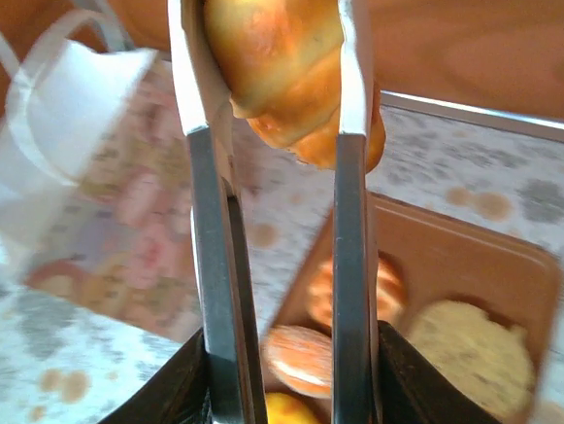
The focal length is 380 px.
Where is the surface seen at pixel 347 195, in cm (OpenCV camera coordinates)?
(1.5, -0.4, 8.7)

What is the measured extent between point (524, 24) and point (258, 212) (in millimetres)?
397

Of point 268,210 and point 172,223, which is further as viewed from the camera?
point 268,210

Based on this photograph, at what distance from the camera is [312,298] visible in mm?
432

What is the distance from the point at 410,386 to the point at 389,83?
0.600m

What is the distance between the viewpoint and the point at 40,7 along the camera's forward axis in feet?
2.316

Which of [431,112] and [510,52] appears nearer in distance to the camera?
[510,52]

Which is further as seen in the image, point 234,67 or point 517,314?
point 517,314

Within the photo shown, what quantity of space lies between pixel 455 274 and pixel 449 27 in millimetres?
312

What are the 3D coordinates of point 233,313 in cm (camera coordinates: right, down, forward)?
(-1.0, 2.2, 8.1)

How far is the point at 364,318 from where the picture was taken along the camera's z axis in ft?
0.260

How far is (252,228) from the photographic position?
526 millimetres

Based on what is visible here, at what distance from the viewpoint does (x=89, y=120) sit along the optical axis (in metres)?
0.346

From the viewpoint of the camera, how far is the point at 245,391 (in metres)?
0.078

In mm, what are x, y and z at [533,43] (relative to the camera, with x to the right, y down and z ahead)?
(302, -202, 447)

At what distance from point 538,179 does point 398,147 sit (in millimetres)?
176

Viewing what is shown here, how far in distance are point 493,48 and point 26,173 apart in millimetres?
537

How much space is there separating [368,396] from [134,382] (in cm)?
46.2

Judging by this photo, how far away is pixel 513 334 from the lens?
364 millimetres

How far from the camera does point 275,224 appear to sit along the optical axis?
52.0cm

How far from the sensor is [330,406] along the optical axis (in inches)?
15.42

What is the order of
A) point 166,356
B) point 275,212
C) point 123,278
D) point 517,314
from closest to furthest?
point 123,278 < point 517,314 < point 166,356 < point 275,212

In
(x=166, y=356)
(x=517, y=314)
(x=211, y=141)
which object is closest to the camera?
(x=211, y=141)
